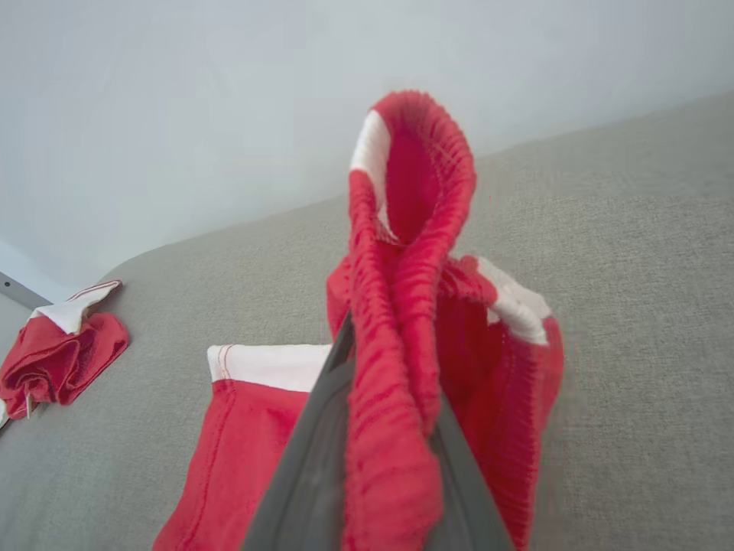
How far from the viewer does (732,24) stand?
0.312m

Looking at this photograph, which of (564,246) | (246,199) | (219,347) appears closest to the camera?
(564,246)

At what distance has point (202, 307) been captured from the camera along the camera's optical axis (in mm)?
363

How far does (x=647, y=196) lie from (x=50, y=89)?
2.487 ft

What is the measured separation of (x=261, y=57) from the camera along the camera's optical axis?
0.450 metres

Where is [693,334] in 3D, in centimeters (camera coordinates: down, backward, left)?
(2.7, -15.9, -14.9)

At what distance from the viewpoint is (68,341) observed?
0.386 meters

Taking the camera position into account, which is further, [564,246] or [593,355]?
[564,246]

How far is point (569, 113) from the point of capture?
415 millimetres

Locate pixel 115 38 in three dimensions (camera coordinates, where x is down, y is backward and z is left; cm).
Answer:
(-29.7, -47.4, 31.5)

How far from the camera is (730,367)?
0.145 m

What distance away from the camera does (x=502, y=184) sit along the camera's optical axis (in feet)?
0.948

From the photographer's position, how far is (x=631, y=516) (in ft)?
0.441

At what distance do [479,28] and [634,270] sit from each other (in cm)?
31.2

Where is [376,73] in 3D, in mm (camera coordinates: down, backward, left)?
(-235, -434, -12)

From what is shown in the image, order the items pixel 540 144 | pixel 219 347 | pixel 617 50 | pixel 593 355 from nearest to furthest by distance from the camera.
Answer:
pixel 593 355
pixel 219 347
pixel 540 144
pixel 617 50

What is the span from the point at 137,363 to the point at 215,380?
140 mm

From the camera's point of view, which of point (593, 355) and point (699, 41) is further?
point (699, 41)

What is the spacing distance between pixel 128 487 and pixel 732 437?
348 millimetres

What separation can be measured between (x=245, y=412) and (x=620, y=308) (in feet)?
0.729

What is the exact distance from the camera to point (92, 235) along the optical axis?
82.3 centimetres

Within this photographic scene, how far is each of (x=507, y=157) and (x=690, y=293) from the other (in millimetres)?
186

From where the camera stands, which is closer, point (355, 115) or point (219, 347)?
point (219, 347)
